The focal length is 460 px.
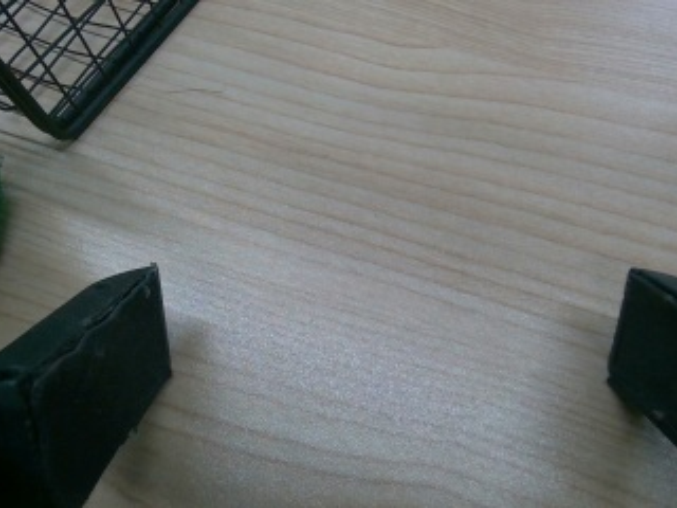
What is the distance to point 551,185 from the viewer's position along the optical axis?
11.6 cm

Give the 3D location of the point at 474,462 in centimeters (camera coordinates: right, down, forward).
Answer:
(2.6, 4.0, 8.8)

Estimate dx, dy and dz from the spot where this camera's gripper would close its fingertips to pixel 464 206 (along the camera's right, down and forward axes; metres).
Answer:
(0.020, -0.018, 0.001)

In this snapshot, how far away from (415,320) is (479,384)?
18 mm

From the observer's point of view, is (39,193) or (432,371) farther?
(39,193)

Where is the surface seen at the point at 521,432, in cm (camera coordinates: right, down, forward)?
(3.6, 3.5, 9.0)

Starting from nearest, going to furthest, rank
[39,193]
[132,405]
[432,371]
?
[132,405], [432,371], [39,193]

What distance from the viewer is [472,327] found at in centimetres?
10.0

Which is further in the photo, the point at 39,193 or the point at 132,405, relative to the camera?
the point at 39,193

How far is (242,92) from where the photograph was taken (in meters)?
0.133

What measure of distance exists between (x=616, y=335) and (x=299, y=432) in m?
0.062

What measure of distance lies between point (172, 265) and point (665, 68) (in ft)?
0.488

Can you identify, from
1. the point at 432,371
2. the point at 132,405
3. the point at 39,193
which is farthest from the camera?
the point at 39,193

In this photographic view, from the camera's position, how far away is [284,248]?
11.0 centimetres

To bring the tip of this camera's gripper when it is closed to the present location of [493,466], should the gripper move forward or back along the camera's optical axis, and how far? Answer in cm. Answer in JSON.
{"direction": "back", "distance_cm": 2.5}

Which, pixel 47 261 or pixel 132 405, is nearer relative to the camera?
pixel 132 405

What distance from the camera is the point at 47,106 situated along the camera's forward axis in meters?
0.131

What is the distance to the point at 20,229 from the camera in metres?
0.114

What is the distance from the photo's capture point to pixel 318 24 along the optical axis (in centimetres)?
14.5

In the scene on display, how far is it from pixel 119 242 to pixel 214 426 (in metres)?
0.051

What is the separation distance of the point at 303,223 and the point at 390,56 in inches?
2.46

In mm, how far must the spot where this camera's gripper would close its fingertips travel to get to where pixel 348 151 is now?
36

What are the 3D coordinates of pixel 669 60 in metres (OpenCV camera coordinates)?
(0.099, -0.058, 0.134)

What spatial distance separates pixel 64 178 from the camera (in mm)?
121

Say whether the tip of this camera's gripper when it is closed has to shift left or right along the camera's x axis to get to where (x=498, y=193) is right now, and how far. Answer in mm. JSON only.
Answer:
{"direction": "right", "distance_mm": 29}

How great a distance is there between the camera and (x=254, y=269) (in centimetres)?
10.8
